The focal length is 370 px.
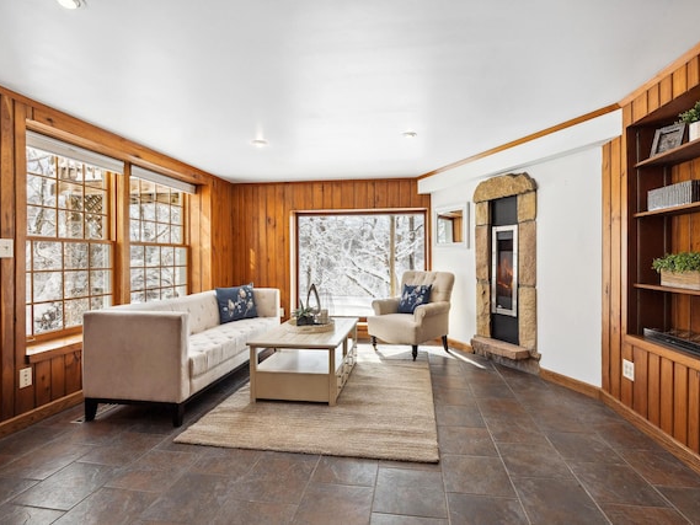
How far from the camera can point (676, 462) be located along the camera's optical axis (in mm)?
2049

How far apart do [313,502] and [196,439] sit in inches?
39.9

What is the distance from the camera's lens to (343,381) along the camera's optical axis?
328 centimetres

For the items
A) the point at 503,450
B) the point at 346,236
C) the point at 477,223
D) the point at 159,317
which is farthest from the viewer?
the point at 346,236

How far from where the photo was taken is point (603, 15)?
1.70 meters

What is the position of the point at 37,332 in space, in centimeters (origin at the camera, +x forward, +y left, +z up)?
(306, 245, -55)

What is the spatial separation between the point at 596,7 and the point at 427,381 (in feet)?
9.44

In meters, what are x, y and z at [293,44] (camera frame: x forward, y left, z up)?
(2.01, 0.30, 1.16)

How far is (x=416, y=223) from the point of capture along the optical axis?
5.39 m

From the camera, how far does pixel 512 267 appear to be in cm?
395

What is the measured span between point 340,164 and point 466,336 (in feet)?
8.55

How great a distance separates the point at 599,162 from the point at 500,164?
3.39 ft

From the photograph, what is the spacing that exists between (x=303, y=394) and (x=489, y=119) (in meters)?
2.70

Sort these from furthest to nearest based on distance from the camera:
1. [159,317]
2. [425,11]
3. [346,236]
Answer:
[346,236] > [159,317] > [425,11]

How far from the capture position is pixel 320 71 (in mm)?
2293

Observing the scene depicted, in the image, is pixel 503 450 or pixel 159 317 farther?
pixel 159 317

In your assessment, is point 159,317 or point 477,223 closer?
point 159,317

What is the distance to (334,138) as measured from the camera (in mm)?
3541

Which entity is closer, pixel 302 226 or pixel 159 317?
pixel 159 317

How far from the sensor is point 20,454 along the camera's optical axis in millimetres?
2322

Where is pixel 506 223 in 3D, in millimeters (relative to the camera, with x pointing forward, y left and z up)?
(4048, -1731, 434)

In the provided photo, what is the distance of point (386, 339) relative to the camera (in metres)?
4.37

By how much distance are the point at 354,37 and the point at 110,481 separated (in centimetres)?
263
